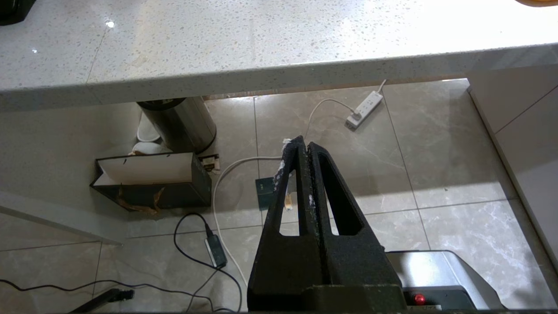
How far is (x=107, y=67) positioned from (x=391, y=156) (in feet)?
3.62

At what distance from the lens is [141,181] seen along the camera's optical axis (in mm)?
891

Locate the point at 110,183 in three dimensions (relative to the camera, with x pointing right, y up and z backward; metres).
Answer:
(-0.522, -0.082, -0.891)

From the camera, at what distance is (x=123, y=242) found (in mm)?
1047

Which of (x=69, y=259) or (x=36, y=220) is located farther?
(x=69, y=259)

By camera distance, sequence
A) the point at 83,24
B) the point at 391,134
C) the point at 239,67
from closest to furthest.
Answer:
the point at 239,67 → the point at 83,24 → the point at 391,134

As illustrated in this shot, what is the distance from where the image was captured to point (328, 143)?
1.24 m

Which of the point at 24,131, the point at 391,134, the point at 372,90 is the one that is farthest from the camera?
the point at 372,90

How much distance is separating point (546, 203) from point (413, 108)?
0.59 meters

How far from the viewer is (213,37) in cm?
34.1

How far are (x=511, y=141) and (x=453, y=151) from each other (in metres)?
0.20

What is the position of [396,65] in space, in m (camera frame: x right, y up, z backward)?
(0.138, 0.108, -0.339)

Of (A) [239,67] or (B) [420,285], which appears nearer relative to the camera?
(A) [239,67]

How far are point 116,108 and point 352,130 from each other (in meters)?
0.94

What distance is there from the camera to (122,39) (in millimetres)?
341

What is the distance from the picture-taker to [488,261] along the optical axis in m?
1.02

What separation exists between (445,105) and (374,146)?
40.6 centimetres

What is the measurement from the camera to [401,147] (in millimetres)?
1219

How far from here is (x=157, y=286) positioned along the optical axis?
1.00 meters

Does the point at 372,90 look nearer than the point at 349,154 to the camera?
No

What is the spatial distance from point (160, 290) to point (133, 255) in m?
0.17

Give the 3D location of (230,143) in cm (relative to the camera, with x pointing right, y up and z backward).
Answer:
(-21.1, 5.7, -124.6)

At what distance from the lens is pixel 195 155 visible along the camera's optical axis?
3.146 feet
